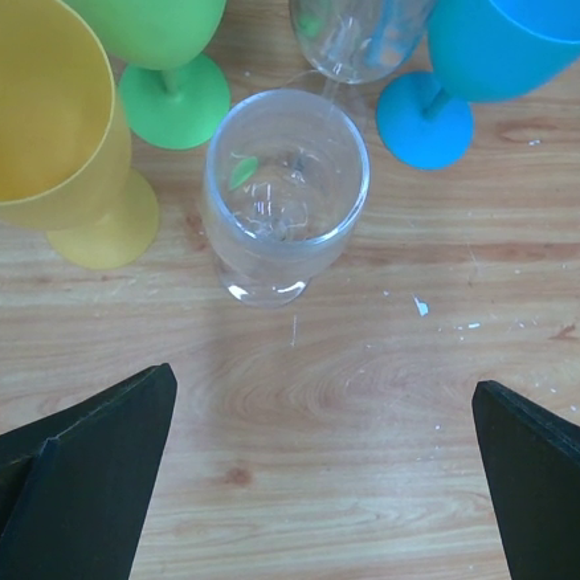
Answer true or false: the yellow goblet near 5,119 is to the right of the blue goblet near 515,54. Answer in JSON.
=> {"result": "false"}
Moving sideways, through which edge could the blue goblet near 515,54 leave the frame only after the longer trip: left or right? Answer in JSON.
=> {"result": "left"}
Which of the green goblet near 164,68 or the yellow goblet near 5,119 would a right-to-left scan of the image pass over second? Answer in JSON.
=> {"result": "the yellow goblet"}
